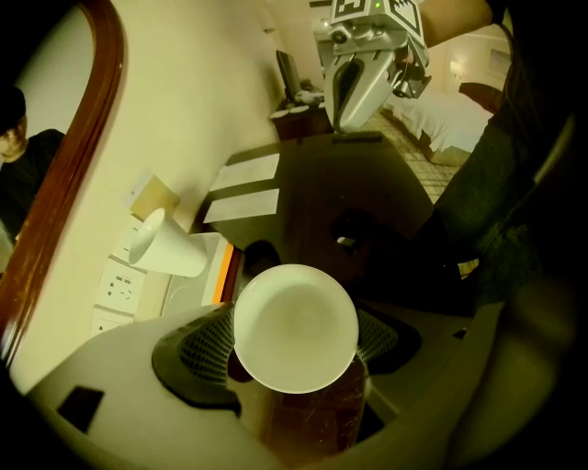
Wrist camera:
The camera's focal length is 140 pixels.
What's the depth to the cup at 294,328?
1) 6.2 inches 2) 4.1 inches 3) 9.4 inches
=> 2
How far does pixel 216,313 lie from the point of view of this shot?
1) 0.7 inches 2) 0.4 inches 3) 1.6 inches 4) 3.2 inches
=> 4
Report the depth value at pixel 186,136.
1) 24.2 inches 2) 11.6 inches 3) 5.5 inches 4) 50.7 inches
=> 2
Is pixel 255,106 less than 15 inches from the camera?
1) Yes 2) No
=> 2
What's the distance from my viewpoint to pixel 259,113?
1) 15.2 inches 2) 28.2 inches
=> 2
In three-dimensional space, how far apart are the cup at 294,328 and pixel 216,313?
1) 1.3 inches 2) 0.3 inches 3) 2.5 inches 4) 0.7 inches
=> 3
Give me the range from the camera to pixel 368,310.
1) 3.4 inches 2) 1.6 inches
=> 1
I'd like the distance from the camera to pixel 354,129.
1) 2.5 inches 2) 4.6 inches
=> 2
